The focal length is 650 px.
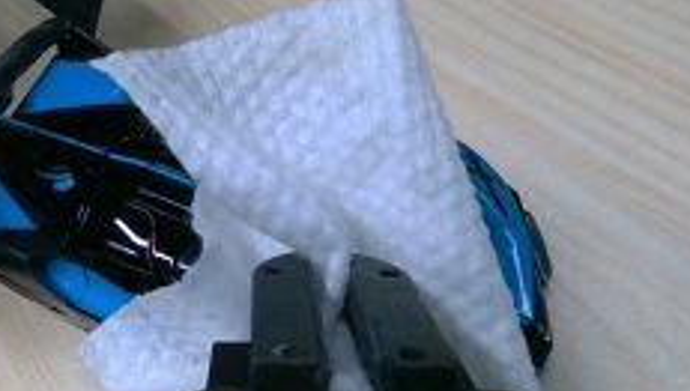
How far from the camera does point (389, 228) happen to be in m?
0.107

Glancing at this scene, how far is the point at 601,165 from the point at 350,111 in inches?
2.79

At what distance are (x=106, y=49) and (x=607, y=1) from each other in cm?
13.0

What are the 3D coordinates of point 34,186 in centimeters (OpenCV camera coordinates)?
(-7.3, -0.2, 14.6)

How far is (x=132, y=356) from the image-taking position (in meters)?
0.101

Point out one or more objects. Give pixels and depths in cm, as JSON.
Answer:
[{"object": "white wipe", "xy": [330, 111], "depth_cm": 10.8}]

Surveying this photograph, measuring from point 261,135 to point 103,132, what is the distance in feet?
0.199

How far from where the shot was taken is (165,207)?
0.140 metres

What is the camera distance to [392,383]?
2.82 inches

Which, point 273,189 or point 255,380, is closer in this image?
point 255,380

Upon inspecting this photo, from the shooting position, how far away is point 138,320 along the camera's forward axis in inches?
4.02

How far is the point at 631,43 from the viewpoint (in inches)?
6.71

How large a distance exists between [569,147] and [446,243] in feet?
0.217

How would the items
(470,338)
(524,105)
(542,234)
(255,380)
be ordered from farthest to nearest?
(524,105)
(542,234)
(470,338)
(255,380)

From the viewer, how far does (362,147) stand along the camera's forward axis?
0.109 m

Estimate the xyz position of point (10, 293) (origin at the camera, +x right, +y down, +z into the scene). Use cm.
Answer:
(-9.0, 2.6, 16.3)

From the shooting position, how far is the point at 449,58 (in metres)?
0.180

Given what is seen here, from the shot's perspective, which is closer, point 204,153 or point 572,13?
point 204,153
